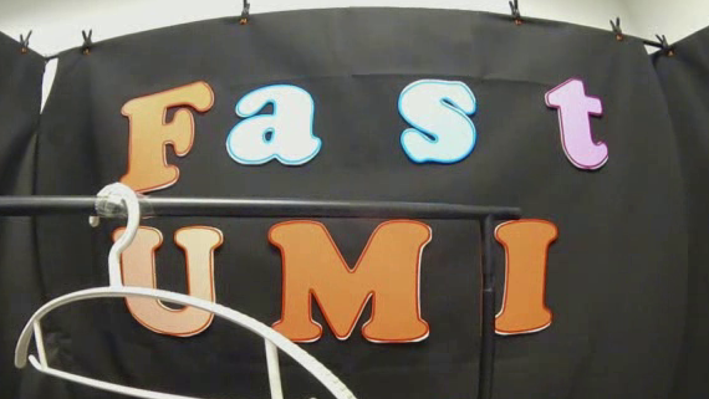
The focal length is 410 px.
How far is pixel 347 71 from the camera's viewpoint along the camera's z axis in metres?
1.073

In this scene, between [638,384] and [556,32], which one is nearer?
[638,384]

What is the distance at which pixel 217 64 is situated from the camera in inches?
43.48

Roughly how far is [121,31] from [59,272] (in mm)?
994

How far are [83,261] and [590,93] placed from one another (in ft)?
5.460

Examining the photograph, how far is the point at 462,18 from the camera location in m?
1.111

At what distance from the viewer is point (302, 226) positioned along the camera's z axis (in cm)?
94.8

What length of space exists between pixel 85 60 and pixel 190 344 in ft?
3.929

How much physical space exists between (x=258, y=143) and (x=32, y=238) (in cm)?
81.4

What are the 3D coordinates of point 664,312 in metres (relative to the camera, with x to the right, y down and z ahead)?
(0.945, 0.353, 0.879)

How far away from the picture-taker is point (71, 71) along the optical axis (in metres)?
1.127

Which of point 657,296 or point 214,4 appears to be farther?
point 214,4

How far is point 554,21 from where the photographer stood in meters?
1.099

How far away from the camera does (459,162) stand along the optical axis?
0.994 m

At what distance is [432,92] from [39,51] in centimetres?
147.7

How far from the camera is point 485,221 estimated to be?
47.8 cm

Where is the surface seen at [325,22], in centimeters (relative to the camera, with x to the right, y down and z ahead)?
(-8.2, -62.5, 112.7)

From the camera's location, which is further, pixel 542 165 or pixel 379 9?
pixel 379 9

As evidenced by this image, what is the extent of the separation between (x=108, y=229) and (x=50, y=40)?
1.001m

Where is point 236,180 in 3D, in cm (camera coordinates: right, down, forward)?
(-30.5, -5.8, 100.9)

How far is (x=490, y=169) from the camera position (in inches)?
38.71
